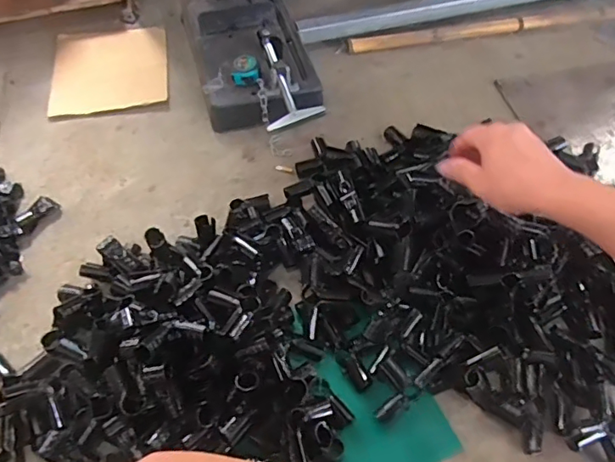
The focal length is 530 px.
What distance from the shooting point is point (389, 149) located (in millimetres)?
1117

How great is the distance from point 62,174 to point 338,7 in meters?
0.945

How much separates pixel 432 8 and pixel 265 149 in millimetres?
614

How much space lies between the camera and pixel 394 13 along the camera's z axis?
1.346 m

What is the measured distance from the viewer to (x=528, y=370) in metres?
0.819

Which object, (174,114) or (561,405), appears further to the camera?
(174,114)

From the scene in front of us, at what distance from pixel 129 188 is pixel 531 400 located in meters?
0.829

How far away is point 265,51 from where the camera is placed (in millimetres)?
1168

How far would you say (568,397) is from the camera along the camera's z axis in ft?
2.628

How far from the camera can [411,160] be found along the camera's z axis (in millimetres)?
1029

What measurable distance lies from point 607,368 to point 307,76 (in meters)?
0.810

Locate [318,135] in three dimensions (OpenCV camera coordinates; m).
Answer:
(0.024, -0.206, 1.137)

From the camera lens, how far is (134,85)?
4.099 ft

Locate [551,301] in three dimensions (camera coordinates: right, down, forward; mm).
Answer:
(410, 117, 880)

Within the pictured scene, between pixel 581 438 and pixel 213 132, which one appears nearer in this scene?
pixel 581 438

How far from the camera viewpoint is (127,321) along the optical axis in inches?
29.98

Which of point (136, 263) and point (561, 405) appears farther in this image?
point (136, 263)

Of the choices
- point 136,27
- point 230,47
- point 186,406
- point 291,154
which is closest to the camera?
point 186,406

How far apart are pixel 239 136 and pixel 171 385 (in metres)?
0.591

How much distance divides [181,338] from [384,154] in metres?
0.582

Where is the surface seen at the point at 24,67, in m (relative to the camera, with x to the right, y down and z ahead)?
(-0.692, -0.399, 1.301)

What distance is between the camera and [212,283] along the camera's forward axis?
808 millimetres

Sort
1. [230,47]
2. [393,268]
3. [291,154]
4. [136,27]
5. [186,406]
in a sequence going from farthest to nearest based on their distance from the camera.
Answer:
[136,27], [230,47], [291,154], [393,268], [186,406]
